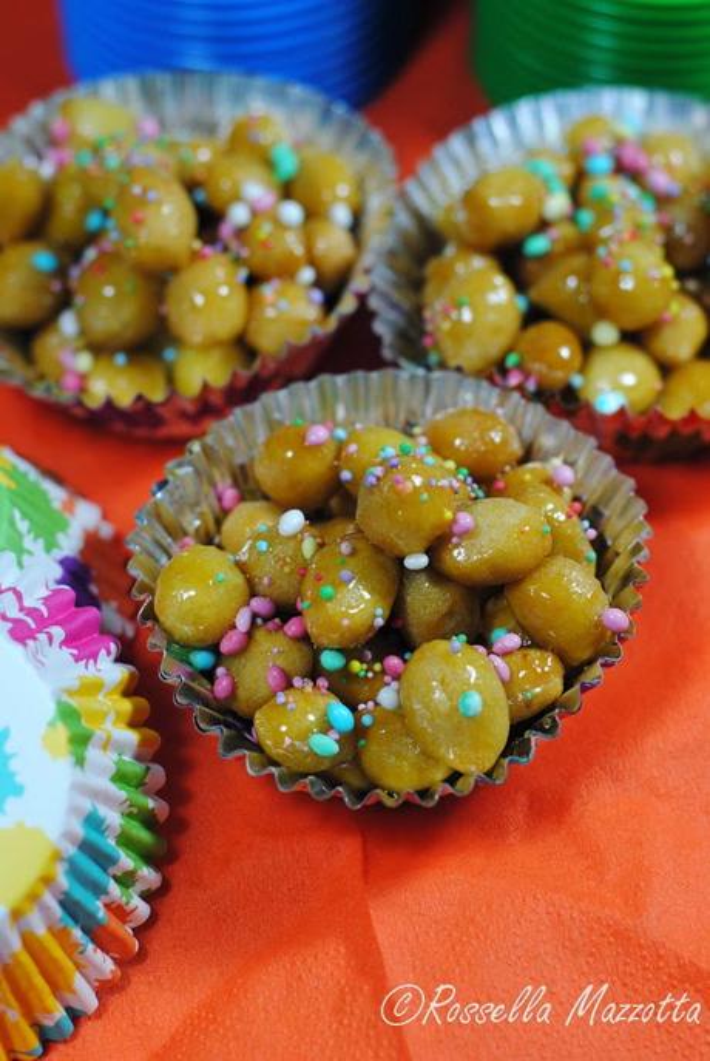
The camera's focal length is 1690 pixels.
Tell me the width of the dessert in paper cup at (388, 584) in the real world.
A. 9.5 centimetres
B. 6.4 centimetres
B. 6.4 centimetres
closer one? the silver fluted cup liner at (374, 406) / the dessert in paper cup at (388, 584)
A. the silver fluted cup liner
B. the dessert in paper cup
B. the dessert in paper cup
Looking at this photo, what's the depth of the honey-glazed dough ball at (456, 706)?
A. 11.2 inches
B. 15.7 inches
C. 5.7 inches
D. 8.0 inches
D. 8.0 inches
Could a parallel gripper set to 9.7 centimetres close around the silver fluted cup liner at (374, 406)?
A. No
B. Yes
B. Yes
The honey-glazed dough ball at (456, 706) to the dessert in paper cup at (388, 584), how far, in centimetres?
2.0 centimetres.
